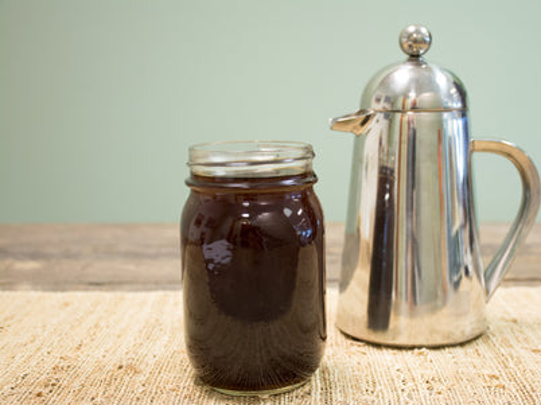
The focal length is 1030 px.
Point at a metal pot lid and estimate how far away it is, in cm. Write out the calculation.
Pixel: (415, 81)
Opposite edges: (366, 85), (460, 81)
Span in pixels = √((460 - 366)² + (85 - 81)²) = 94 px
Actual span ≈ 5.7 cm
Depth = focal length × actual span / span in pixels = 1030 × 5.7 / 94 = 62.5 cm
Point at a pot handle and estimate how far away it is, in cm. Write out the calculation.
Pixel: (522, 210)
Opposite edges: (490, 298), (517, 147)
Span in pixels = √((517 - 490)² + (298 - 147)²) = 153 px
Actual span ≈ 9.8 cm
Depth = focal length × actual span / span in pixels = 1030 × 9.8 / 153 = 66.0 cm
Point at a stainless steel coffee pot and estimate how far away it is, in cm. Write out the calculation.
Pixel: (420, 209)
Opposite edges: (417, 26), (420, 343)
Span in pixels = √((420 - 417)² + (343 - 26)²) = 317 px
Actual span ≈ 19.5 cm
Depth = focal length × actual span / span in pixels = 1030 × 19.5 / 317 = 63.4 cm
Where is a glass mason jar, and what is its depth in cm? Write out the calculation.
Pixel: (253, 265)
Opposite edges: (250, 141), (256, 392)
Span in pixels = √((256 - 250)² + (392 - 141)²) = 251 px
Actual span ≈ 13.3 cm
Depth = focal length × actual span / span in pixels = 1030 × 13.3 / 251 = 54.6 cm
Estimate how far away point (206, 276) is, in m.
0.544
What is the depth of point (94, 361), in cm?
60.7
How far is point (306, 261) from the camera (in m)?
0.554
